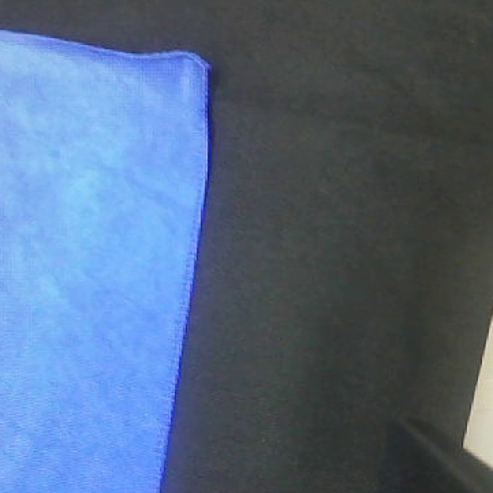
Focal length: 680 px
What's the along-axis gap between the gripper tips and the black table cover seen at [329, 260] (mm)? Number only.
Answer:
300
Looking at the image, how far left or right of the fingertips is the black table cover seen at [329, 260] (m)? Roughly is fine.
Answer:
right by 0.10
